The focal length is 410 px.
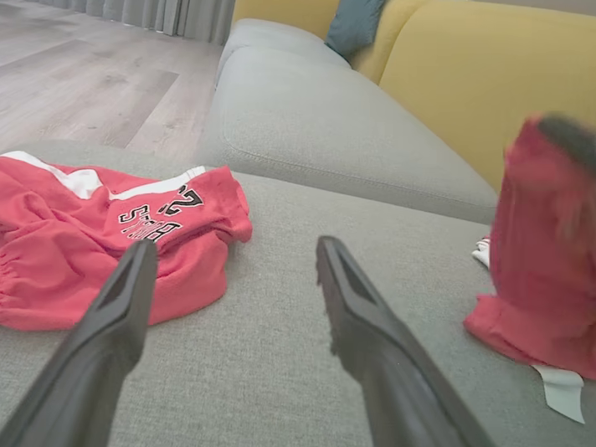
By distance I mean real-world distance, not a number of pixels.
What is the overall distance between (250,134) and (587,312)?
54.1 cm

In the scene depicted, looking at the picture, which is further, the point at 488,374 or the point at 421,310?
the point at 421,310

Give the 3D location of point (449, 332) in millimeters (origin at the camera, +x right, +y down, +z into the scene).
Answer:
(113, 83, 330)

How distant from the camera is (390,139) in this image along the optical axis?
0.835 m

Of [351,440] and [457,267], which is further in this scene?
[457,267]

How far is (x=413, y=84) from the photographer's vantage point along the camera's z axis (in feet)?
4.529

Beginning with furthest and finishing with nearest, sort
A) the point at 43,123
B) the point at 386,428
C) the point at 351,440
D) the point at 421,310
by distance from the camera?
the point at 43,123
the point at 421,310
the point at 351,440
the point at 386,428

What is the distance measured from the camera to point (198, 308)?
0.270 metres

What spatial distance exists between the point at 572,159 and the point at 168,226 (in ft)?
0.764

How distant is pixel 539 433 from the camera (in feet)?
0.912

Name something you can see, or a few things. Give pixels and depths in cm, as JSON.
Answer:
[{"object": "garment", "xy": [578, 272], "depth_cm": 27.7}]

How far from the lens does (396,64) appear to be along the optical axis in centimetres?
155.6

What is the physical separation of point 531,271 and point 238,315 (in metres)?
0.196

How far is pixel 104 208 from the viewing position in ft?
0.996

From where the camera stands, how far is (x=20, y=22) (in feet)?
7.904

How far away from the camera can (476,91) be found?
1044mm

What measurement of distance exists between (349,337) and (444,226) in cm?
46.1

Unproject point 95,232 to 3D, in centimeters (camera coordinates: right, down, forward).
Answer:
(-14.6, 0.7, 28.0)
